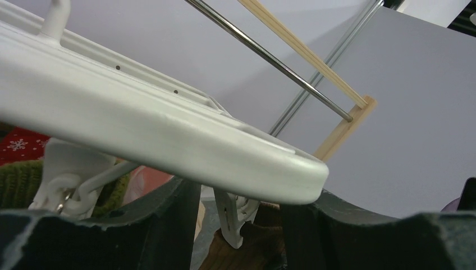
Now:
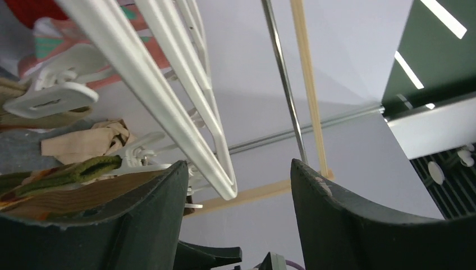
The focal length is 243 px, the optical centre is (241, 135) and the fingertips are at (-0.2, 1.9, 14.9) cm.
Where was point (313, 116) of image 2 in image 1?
[314, 63]
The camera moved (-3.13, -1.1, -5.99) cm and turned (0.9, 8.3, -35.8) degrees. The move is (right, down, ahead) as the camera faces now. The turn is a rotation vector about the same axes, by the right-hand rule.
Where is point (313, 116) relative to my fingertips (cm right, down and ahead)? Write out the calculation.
In image 1: (314, 63)
Lens distortion: small
Corrected for the turn = (314, 63) rotated by (-0.9, -8.3, 35.8) degrees = (304, 113)
Parallax in x = 304 - 313 = -9 px, too small to triangulate
Estimated depth ≈ 38.5 cm
Right of the camera = (x - centre x) × depth / focal length = (313 - 241) × 38.5 / 243 = 11.4 cm
Down from the camera = (y - centre y) × depth / focal length = (116 - 135) × 38.5 / 243 = -3.0 cm
From the fingertips = (right, down, depth) - fingertips = (11.4, -3.0, 38.5) - (-0.2, 1.9, 14.9) = (11.6, -4.9, 23.6) cm
Is that point where the fingertips would close? no
